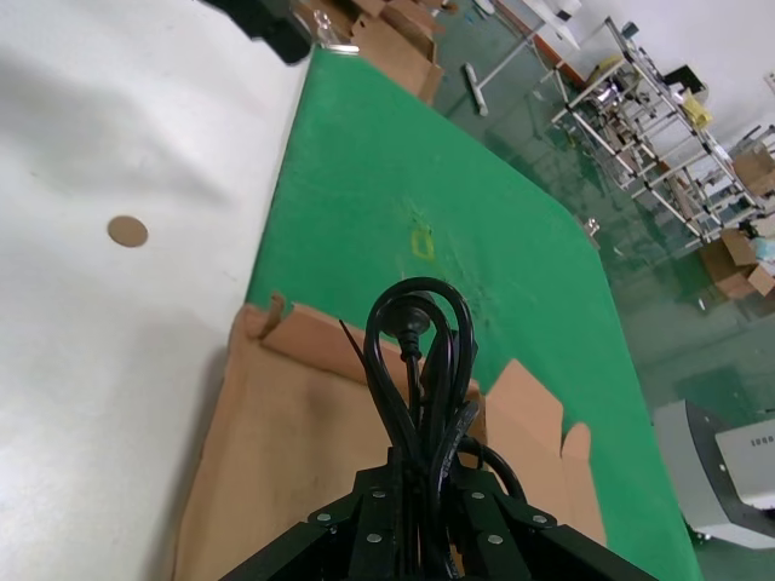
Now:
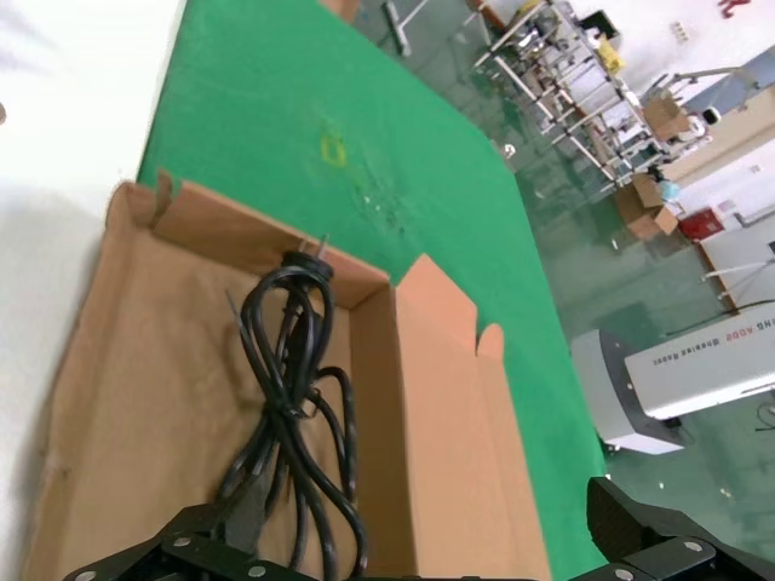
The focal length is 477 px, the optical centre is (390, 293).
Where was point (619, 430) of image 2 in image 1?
[710, 517]
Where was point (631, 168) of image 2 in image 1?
[720, 224]
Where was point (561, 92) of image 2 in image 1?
[642, 146]
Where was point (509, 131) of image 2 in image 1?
[585, 184]
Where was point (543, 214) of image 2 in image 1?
[620, 268]
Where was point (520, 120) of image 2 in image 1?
[597, 173]
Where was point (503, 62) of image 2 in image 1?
[580, 117]
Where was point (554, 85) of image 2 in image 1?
[634, 139]
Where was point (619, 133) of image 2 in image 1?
[705, 186]
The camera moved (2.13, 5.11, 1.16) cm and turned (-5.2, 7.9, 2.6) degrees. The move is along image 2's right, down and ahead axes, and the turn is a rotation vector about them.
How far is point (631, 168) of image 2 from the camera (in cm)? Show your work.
In image 1: (720, 224)
Lens distortion: small
Without the rotation = (720, 224) rotated by (5.2, -7.9, -2.6) degrees = (631, 174)
Disparity in y = 174 - 168 = 6 px, too small to triangulate
Depth by eye ≈ 499.4 cm
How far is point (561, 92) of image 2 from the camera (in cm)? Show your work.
In image 1: (642, 146)
Lens distortion: small
Without the rotation = (642, 146) rotated by (5.2, -7.9, -2.6) degrees = (562, 98)
Disparity in y = 98 - 92 = 6 px, too small to triangulate
Depth by eye ≈ 450.6 cm
